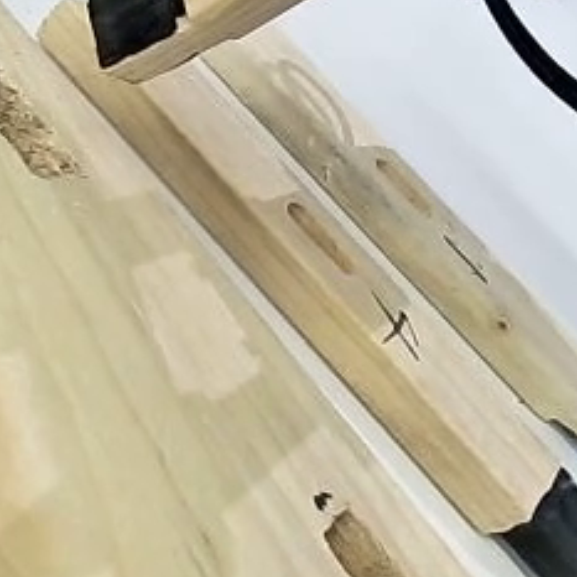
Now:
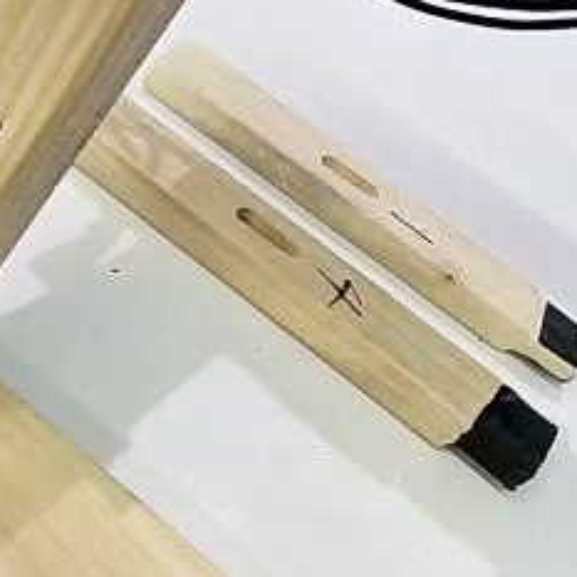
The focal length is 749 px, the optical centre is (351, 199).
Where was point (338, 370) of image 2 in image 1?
[380, 420]
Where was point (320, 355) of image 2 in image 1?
[363, 398]
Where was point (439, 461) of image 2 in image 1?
[483, 552]
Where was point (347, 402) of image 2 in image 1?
[388, 462]
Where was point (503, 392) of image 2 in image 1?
[562, 477]
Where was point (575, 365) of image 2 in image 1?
out of view
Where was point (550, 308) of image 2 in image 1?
out of view
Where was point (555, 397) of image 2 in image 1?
out of view
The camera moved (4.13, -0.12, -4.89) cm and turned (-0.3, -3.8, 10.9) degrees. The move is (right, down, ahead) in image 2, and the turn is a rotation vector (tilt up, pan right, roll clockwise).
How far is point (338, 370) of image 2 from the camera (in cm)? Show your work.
Match in image 1: (380, 420)
Lens distortion: small
Without the rotation = (380, 420) rotated by (0.3, 3.8, -10.9) degrees = (471, 403)
Shift in x = 471 - 338 = 133 px
Pixels from centre = 471 - 351 = 120 px
Depth = (focal length * move right - pixels from centre * move ahead) / shift = (749 * 4.13 - 120 * (-4.89)) / 133 = (3093.37 - (-586.8)) / 133 = 3680.17 / 133 = 27.7 cm
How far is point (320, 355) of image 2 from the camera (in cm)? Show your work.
Match in image 1: (363, 398)
Lens distortion: small
Without the rotation = (363, 398) rotated by (0.3, 3.8, -10.9) degrees = (450, 384)
Shift in x = 450 - 320 = 130 px
Pixels from centre = 450 - 351 = 99 px
Depth = (focal length * move right - pixels from centre * move ahead) / shift = (749 * 4.13 - 99 * (-4.89)) / 130 = (3093.37 - (-484.11)) / 130 = 3577.48 / 130 = 27.5 cm
